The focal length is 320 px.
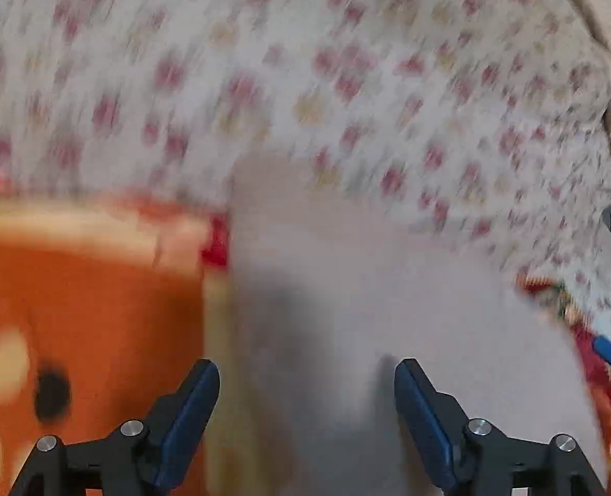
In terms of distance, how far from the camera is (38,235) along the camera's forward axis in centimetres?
17.5

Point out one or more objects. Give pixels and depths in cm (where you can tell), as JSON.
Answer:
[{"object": "floral sheet", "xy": [257, 63], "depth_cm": 23.4}, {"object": "orange spotted blanket", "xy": [65, 316], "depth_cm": 14.4}, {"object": "pale beige-grey garment", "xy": [360, 306]}]

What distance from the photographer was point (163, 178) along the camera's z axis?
23.6 centimetres

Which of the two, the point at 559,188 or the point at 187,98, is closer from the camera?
the point at 187,98

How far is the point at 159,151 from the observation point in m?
0.23

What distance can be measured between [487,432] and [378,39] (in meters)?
0.34

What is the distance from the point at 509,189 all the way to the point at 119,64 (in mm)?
447

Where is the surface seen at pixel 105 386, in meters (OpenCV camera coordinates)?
(-0.102, 0.067, 0.126)

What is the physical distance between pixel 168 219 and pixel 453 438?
0.24 metres

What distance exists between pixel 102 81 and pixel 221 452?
0.897 ft

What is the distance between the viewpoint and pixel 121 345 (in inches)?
5.84

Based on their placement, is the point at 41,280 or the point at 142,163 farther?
the point at 142,163

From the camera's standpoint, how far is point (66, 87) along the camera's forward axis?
0.602 feet

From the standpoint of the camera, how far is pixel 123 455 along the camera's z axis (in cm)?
5.6

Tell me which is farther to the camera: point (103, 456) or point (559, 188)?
point (559, 188)

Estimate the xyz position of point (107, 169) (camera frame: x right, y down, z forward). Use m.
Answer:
(-0.160, -0.068, 0.218)

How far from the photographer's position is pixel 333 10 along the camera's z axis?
9.79 inches

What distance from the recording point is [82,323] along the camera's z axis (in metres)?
0.15
